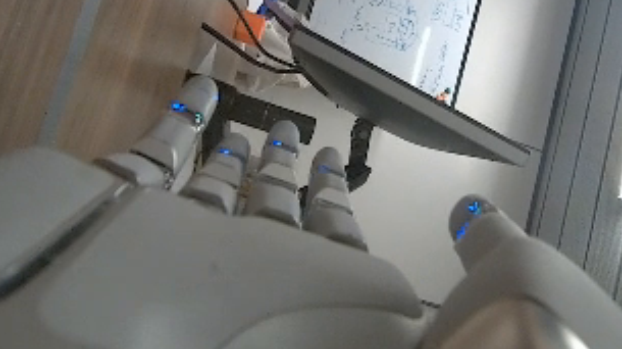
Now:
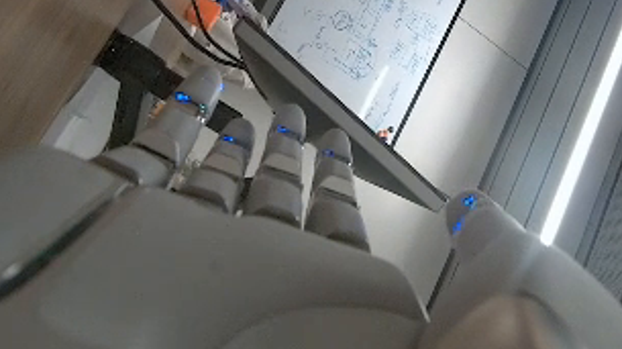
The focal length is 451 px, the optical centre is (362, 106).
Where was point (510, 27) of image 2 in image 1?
out of view
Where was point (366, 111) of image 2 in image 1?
[418, 79]
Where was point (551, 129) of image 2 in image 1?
[615, 49]
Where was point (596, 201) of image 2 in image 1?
out of view
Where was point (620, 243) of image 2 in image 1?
out of view
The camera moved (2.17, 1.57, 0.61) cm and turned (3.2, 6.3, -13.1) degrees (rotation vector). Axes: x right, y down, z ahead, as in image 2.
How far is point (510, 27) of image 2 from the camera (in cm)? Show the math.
In image 1: out of view, so can't triangulate
Depth ≈ 269.7 cm
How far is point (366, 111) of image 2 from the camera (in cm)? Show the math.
In image 1: (418, 79)
Lens distortion: small
Without the rotation = (418, 79) rotated by (-3.2, -6.3, 13.1) degrees = (370, 112)
Parallax in x = 370 - 366 = 4 px, too small to triangulate
Depth ≈ 208.1 cm
